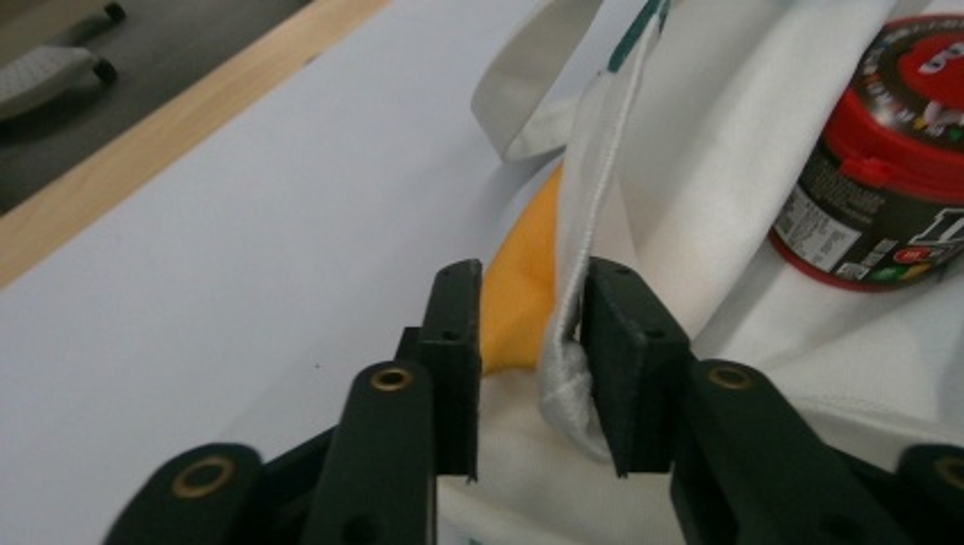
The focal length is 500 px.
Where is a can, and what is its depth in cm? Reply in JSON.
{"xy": [869, 225], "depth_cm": 15.8}
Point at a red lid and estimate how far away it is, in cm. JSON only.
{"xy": [894, 126], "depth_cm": 13.7}
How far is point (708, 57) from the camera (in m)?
0.160
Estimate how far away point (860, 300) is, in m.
0.183
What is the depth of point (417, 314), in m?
0.215
